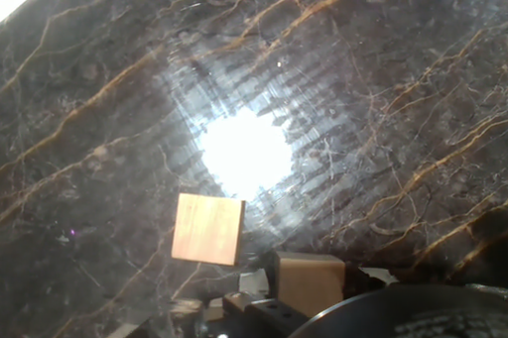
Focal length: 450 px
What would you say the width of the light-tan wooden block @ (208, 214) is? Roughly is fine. 3 centimeters
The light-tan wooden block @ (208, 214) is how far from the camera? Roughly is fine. 20 centimeters
